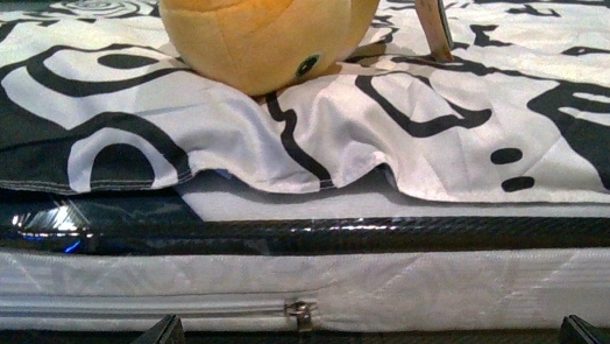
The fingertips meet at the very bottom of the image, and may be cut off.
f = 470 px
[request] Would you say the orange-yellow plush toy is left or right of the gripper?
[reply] left
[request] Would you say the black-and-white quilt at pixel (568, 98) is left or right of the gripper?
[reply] right
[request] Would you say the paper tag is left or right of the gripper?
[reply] right
